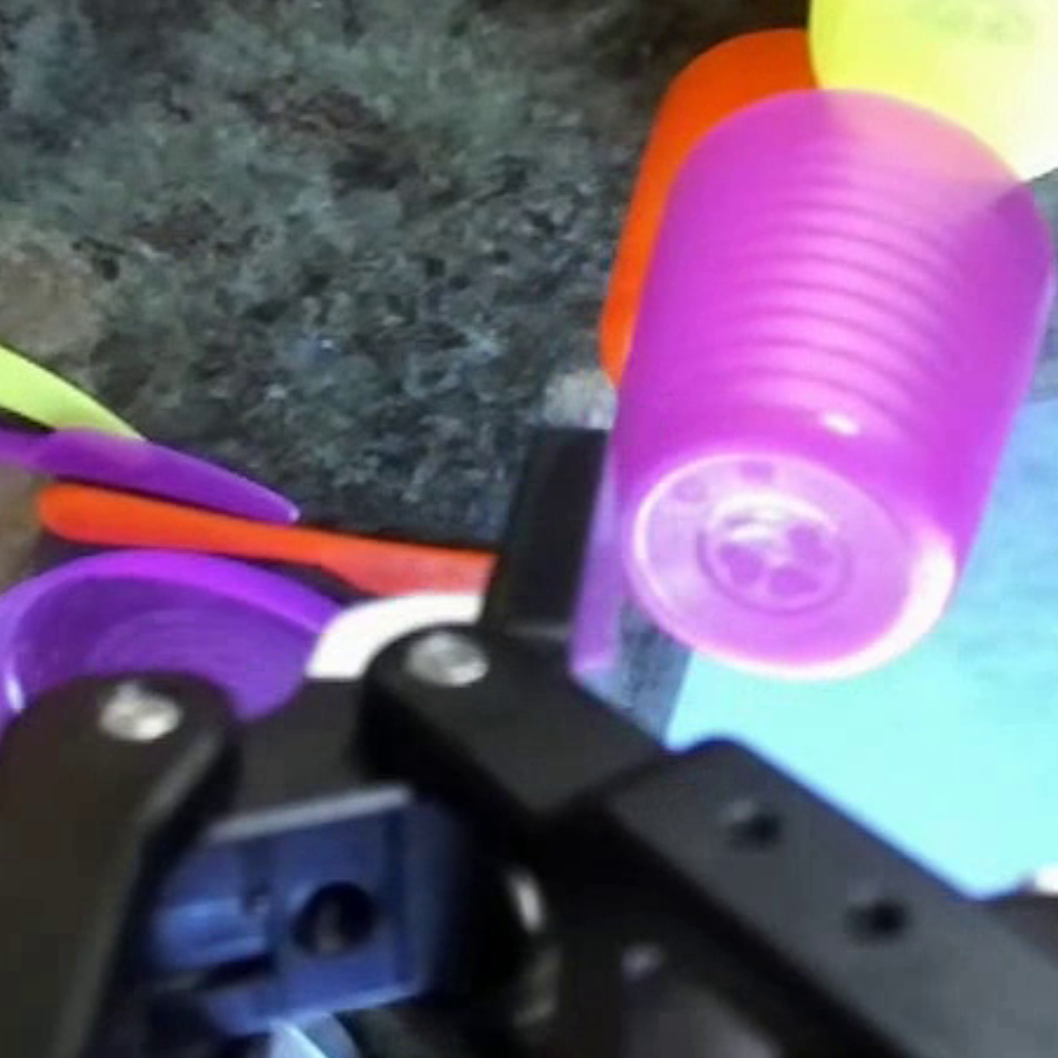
<question>Using clock directions with 12 straight ahead, is the purple cup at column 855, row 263 nearer 3 o'clock or 9 o'clock for someone behind the camera facing the same way?</question>
<answer>3 o'clock</answer>
<question>Assuming grippers parked at each side edge of the image and the closer one picks things up, will the left gripper pick up the purple cup?</question>
<answer>no</answer>
